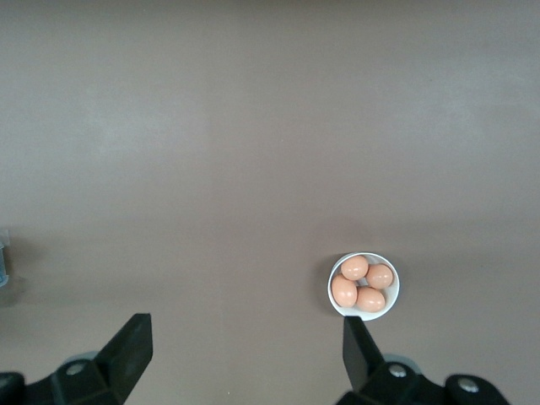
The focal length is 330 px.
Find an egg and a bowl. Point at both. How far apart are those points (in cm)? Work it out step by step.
Egg: at (343, 288), depth: about 53.9 cm
Bowl: at (391, 293), depth: about 54.7 cm
Difference across the image: about 8.2 cm
Depth difference = 54.7 - 53.9 = 0.8 cm
Distance = sqrt(difference across the image^2 + depth difference^2) = sqrt(8.2^2 + 0.8^2) = 8.2 cm
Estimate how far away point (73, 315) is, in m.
0.60
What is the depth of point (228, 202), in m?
0.57
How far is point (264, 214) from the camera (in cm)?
57.3
